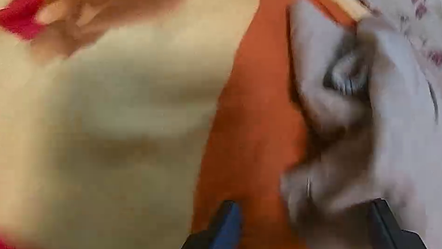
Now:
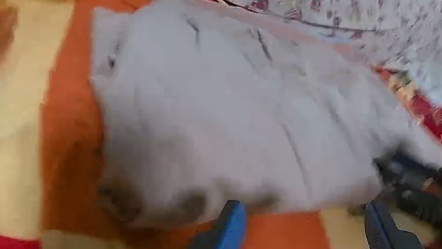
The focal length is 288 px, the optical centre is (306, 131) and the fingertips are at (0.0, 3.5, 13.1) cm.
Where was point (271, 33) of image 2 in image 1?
out of view
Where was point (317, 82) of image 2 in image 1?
out of view
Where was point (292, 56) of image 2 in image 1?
out of view
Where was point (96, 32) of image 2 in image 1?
[306, 29]
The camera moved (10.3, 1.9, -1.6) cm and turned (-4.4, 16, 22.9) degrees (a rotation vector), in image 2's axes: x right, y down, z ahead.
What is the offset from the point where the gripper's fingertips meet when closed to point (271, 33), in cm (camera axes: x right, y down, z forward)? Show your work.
Match in image 1: out of view, so can't triangulate
Depth: about 34.0 cm
Right of the camera: about -4.3 cm
Down from the camera: about -12.1 cm
Offset = (right, down, depth) - fingertips = (-4.3, -12.1, 34.0) - (0.0, 3.5, 13.1) = (-4.3, -15.6, 20.9) cm
Between the fingers? no
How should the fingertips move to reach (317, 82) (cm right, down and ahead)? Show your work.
Match in image 1: out of view, so can't triangulate
Depth: about 33.8 cm
Right of the camera = (x - centre x) * depth / focal length = (317 - 306) * 33.8 / 288 = 1.3 cm
Down from the camera = (y - centre y) * depth / focal length = (82 - 131) * 33.8 / 288 = -5.8 cm
Offset = (right, down, depth) - fingertips = (1.3, -5.8, 33.8) - (0.0, 3.5, 13.1) = (1.3, -9.3, 20.7) cm
Between the fingers? no
